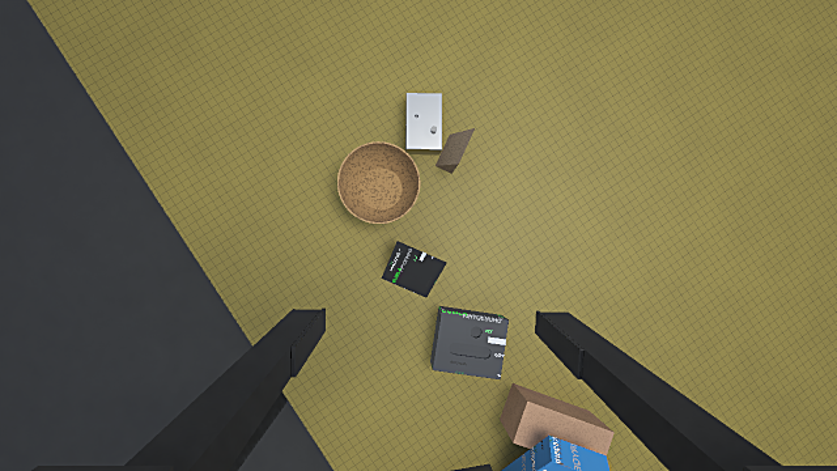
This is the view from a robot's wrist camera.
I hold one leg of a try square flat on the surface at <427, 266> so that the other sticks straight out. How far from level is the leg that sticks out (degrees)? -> 49
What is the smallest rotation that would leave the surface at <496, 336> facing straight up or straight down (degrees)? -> 0
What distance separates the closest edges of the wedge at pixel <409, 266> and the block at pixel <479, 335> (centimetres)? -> 1.9
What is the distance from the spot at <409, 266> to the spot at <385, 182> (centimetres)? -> 11.2
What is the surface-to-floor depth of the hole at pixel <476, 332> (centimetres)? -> 0.4
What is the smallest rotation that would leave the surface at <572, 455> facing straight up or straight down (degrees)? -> 50
